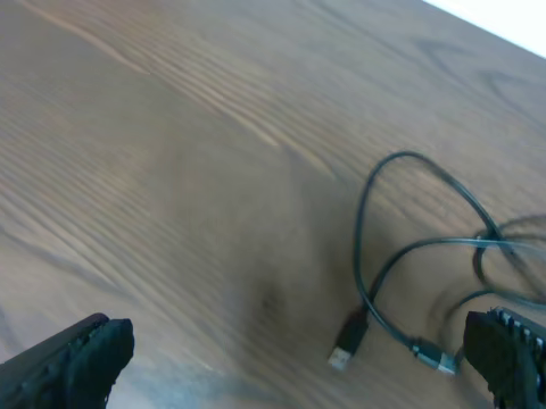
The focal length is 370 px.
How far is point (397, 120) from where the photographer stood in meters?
0.39

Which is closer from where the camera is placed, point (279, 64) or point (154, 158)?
point (154, 158)

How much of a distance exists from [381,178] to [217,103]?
0.587ft

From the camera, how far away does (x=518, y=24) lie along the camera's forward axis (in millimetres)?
465

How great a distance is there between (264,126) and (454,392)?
0.28 metres

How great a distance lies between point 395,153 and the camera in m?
0.37

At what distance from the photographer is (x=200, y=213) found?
0.32m

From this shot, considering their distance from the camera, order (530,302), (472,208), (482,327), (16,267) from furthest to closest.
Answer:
(472,208) → (530,302) → (16,267) → (482,327)

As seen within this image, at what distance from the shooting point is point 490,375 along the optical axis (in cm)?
8.6

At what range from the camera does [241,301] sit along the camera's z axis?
0.931 ft

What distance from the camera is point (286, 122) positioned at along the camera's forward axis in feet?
1.22

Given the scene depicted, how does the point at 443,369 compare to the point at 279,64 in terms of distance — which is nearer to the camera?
the point at 443,369

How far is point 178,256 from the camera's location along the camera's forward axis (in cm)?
29.6

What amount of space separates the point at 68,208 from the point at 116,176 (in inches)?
1.75

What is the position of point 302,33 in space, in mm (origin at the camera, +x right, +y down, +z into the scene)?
(35, -206, 442)

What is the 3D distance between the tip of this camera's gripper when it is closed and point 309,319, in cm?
19.5

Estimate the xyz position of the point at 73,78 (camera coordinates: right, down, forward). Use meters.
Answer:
(-0.195, -0.123, 0.374)

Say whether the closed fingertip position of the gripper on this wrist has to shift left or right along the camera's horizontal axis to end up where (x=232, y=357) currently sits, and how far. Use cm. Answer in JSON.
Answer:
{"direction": "left", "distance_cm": 3.4}

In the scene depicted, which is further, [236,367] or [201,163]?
[201,163]

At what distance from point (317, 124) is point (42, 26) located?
30.9cm

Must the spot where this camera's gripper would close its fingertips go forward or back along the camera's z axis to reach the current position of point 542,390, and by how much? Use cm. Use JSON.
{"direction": "back", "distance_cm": 2.7}

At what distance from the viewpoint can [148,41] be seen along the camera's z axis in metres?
0.41

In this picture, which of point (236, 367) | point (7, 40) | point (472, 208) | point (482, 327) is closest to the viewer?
point (482, 327)

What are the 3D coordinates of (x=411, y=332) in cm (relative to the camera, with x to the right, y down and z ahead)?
(10.9, 10.1, 28.2)

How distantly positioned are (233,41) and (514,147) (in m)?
0.34

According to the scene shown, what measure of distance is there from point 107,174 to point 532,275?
38.6 cm

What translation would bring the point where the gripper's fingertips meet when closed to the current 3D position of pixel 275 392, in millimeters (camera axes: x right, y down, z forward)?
(-4, 97, 160)
